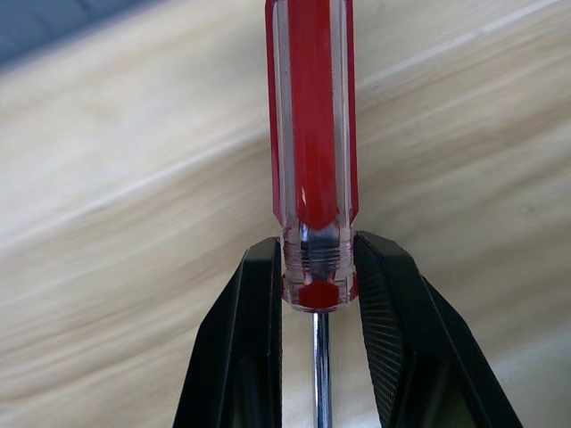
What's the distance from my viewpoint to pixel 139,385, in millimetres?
156

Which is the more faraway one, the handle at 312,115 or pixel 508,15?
pixel 508,15

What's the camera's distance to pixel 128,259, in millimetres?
171

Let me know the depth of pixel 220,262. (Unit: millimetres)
163

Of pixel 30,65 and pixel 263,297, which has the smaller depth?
pixel 263,297

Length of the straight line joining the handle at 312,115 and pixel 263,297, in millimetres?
48

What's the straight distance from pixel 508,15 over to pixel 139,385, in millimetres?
249

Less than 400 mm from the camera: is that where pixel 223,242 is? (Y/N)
Y.

